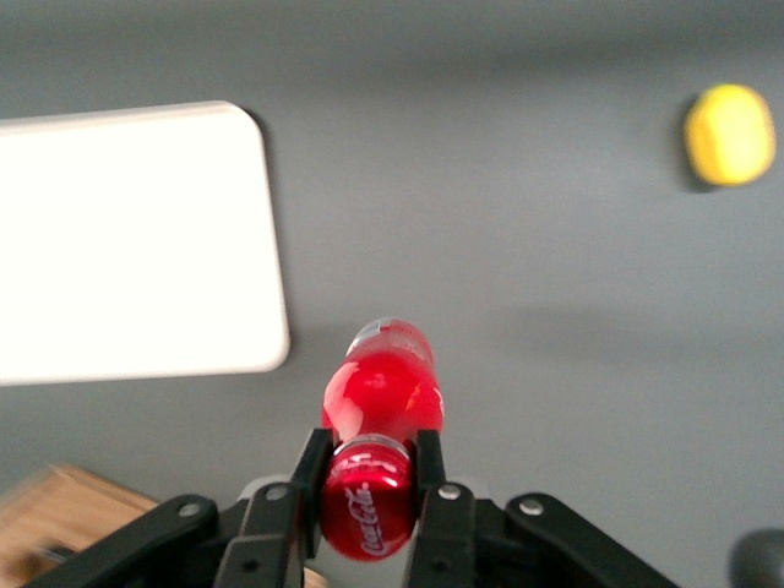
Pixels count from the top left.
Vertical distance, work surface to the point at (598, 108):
0 mm
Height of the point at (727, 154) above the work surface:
40 mm
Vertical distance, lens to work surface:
466 mm
